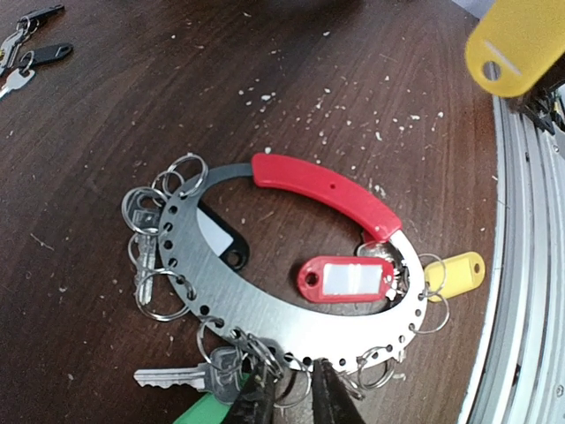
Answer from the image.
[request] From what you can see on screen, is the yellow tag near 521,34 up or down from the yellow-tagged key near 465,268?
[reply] up
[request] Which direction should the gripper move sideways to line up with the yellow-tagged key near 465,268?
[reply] right
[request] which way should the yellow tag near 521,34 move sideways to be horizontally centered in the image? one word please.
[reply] left
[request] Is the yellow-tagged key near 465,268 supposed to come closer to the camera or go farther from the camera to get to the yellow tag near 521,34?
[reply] closer
